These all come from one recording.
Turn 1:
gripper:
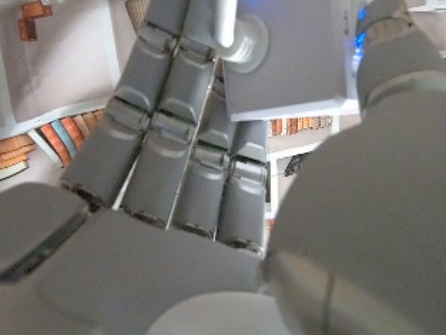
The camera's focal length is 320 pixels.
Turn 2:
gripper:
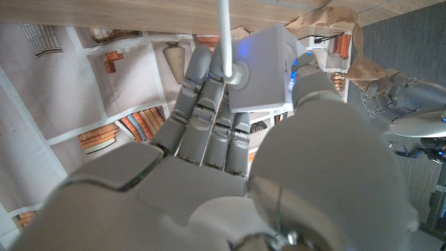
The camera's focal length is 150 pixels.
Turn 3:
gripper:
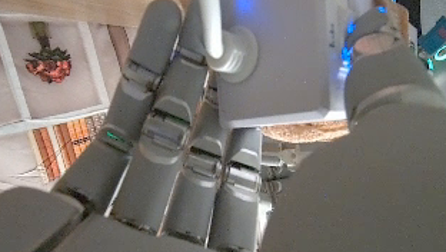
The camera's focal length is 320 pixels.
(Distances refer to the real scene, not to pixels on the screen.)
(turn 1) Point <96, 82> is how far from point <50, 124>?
roughly 11.2 cm

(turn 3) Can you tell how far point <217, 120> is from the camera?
roughly 13.0 cm

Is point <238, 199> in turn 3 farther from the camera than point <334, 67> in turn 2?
nope

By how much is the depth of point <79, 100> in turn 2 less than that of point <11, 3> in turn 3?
10.1 cm

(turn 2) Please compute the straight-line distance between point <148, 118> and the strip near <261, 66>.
roughly 55.5 cm

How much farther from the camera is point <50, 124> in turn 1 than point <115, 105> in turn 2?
8.0 cm

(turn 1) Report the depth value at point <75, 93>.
roughly 58.4 cm

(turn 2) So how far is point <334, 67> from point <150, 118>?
roughly 102.3 cm

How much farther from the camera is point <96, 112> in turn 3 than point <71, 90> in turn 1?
16.3 cm

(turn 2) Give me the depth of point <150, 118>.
roughly 57.0 cm

